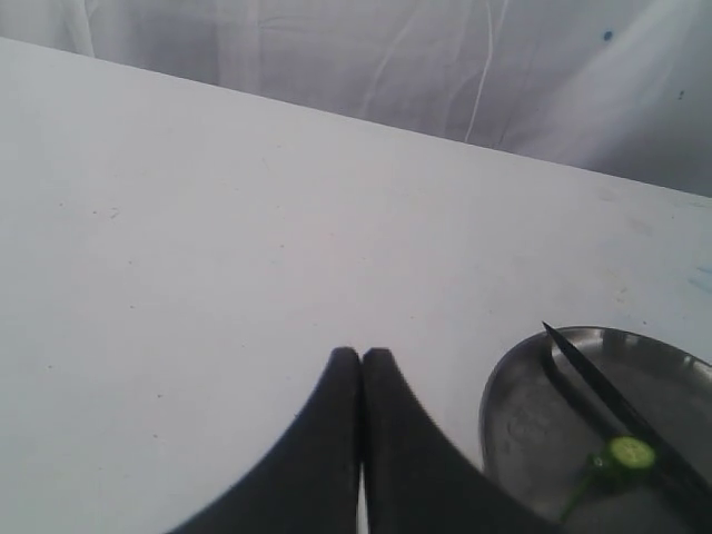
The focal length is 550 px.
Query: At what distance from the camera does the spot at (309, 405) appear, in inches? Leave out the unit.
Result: 3.6
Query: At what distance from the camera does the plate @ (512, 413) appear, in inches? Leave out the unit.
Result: 15.3
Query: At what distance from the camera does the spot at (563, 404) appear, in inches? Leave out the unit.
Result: 15.8
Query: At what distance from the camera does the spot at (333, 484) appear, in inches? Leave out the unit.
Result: 2.7
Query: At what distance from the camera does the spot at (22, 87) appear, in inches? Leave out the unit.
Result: 25.4
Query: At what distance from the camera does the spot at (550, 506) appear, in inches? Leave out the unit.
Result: 13.3
